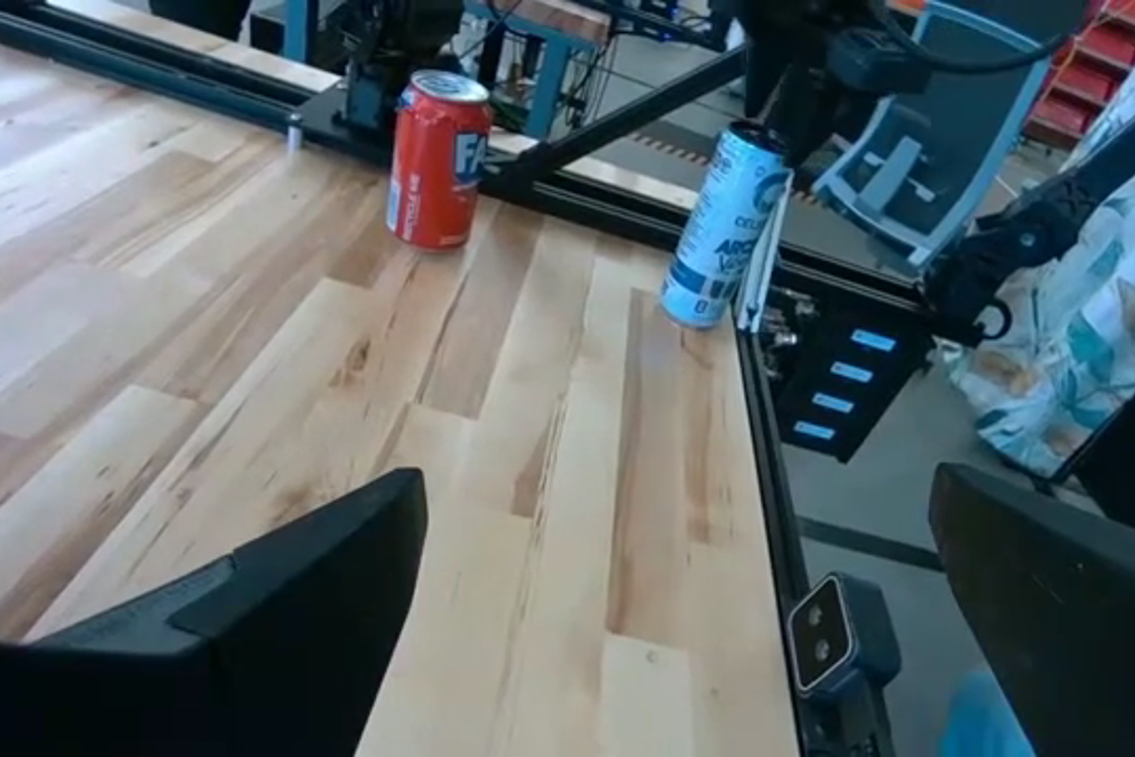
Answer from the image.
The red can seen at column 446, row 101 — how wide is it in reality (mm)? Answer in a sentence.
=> The true width of the red can seen at column 446, row 101 is 65 millimeters.
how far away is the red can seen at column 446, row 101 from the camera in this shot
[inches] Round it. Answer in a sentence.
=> The distance between the lens and the red can seen at column 446, row 101 is 19 inches.
